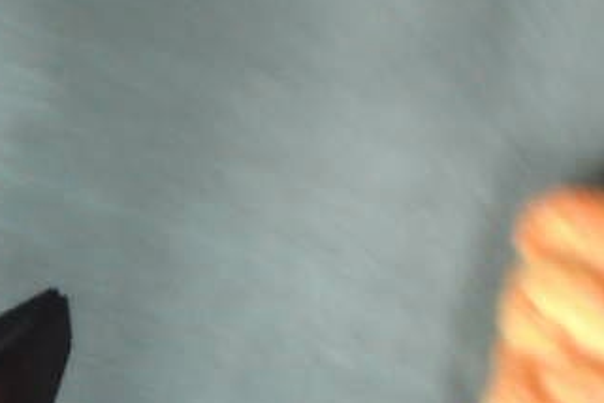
Input: The bread located at (601,368) within 0.2 meters of the fingers' ends? Reply YES or NO.
Output: YES
